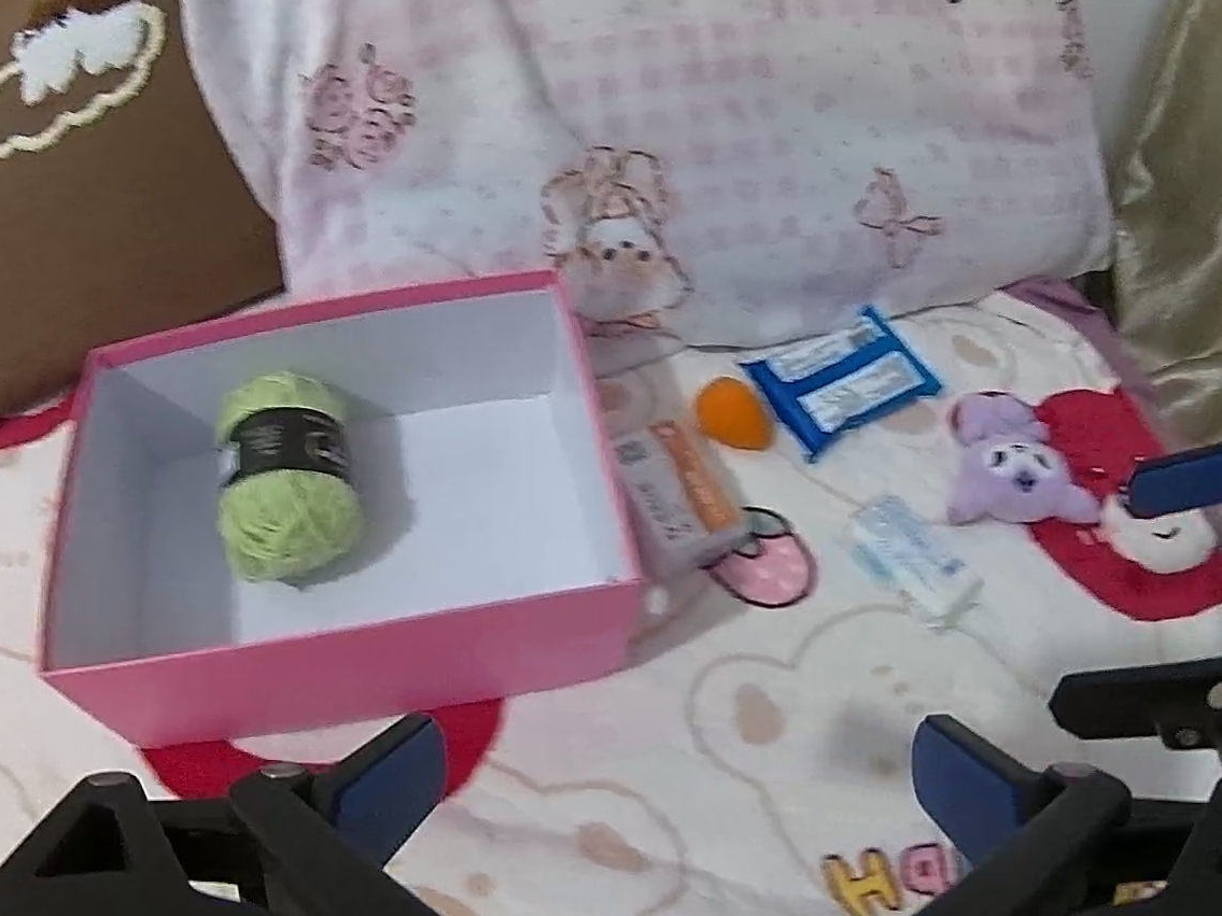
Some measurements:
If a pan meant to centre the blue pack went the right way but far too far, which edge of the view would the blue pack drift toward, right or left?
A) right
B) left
B
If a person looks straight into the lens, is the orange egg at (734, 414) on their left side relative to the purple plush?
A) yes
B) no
B
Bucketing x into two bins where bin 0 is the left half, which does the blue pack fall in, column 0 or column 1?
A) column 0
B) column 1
B
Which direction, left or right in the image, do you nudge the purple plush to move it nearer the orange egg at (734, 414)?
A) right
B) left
B
